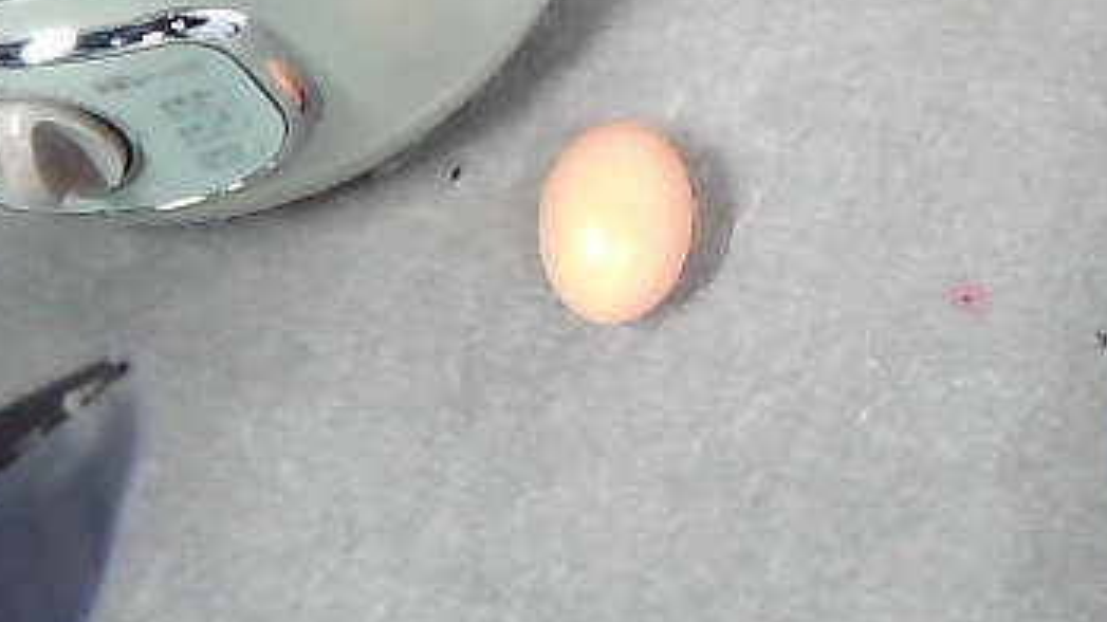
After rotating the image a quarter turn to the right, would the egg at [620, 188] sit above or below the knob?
below
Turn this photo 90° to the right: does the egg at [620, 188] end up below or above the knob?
below
